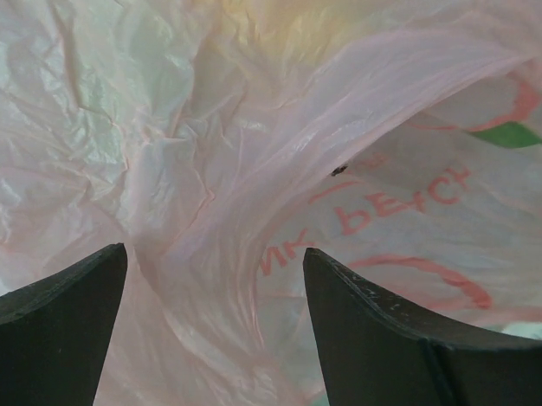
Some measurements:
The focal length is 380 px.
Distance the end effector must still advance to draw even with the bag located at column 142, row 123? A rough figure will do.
around 4 cm
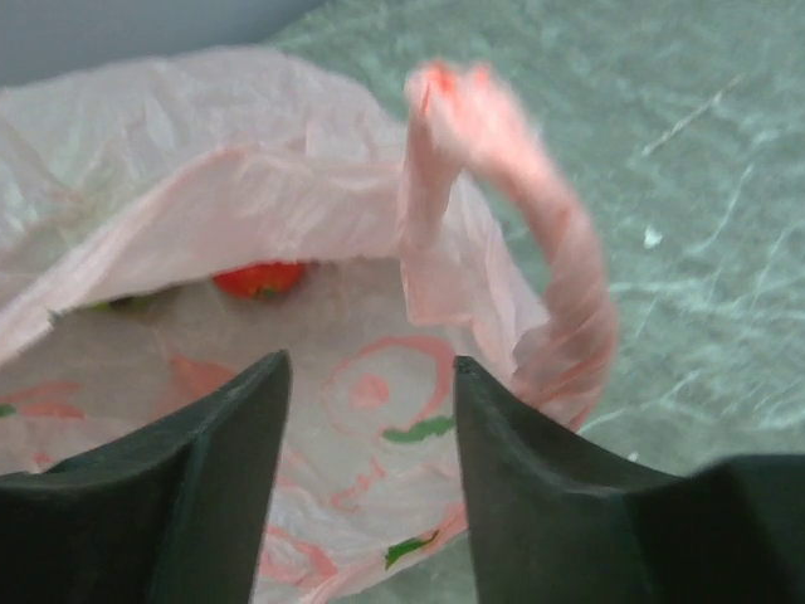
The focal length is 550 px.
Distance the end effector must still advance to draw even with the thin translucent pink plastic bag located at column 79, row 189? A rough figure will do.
around 10 cm
